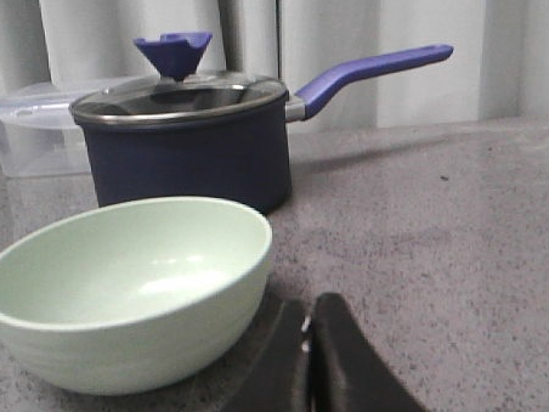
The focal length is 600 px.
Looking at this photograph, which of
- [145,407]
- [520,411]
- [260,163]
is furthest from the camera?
[260,163]

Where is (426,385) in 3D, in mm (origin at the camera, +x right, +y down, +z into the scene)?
(67, 79, 266)

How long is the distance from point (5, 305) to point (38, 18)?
53.2cm

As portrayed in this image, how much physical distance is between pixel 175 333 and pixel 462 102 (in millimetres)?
537

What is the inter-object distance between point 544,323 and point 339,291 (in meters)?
0.112

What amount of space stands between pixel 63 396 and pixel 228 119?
0.210 m

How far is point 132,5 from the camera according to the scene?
27.12 inches

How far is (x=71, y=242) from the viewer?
34.2 centimetres

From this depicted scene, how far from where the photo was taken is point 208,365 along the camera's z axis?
30.1cm

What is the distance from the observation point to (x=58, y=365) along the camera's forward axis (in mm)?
247

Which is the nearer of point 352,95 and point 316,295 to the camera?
point 316,295

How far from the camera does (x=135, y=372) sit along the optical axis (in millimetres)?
251

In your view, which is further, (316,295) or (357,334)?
(316,295)

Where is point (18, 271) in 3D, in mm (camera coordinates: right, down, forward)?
(-127, 32, 309)

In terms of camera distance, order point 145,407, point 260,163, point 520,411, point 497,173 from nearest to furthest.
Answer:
point 520,411, point 145,407, point 260,163, point 497,173

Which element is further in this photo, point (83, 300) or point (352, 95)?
point (352, 95)

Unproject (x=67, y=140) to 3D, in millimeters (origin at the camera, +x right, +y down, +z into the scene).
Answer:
(-202, -65, 598)

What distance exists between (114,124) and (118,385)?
0.713 ft

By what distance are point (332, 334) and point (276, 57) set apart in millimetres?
619

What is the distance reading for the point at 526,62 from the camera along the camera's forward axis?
684mm

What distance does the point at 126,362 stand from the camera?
9.68 inches

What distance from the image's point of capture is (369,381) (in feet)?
0.270

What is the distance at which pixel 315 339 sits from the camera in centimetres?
9.5
